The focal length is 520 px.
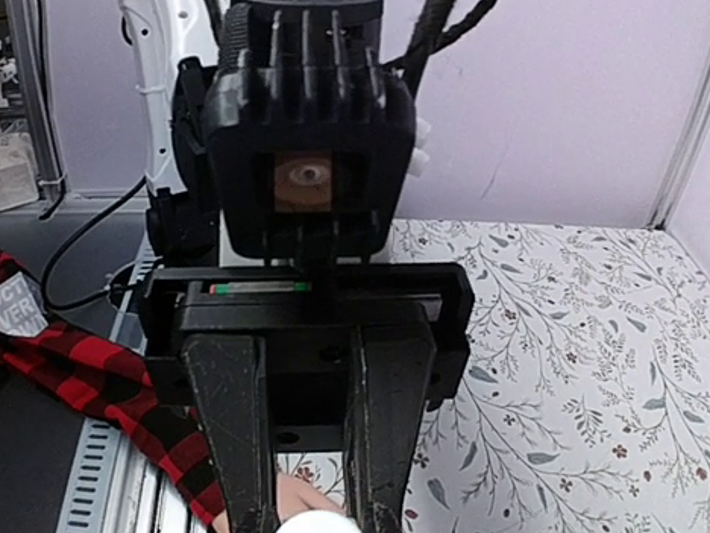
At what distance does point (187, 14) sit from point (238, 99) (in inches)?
9.99

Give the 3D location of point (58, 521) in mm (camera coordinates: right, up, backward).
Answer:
(-237, -210, -337)

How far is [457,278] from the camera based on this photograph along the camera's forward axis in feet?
0.51

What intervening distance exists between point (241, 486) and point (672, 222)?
950mm

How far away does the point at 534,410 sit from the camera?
1.601 feet

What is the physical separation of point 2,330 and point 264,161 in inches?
18.90

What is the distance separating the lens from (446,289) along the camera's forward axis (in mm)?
156

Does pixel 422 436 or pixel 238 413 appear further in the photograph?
pixel 422 436

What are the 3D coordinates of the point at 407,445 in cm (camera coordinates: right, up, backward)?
(1.3, -4.3, -11.9)

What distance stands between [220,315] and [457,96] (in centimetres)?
64.1

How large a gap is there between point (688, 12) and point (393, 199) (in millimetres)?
821

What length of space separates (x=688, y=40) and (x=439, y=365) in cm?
80.1

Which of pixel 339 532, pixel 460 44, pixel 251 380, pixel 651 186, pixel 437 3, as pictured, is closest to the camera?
pixel 339 532

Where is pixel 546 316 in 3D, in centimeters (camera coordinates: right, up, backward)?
(23.5, -6.0, -60.1)

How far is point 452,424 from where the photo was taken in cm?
46.9

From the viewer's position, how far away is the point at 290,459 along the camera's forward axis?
42.3 centimetres

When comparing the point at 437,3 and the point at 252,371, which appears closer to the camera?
the point at 437,3

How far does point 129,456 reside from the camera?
15.69 inches

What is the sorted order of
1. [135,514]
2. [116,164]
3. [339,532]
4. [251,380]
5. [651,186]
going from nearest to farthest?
[339,532] < [251,380] < [135,514] < [116,164] < [651,186]

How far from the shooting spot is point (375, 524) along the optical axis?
3.33 inches

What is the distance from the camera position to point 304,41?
79 mm

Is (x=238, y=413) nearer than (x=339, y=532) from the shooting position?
No

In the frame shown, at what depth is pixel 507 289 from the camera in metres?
0.63
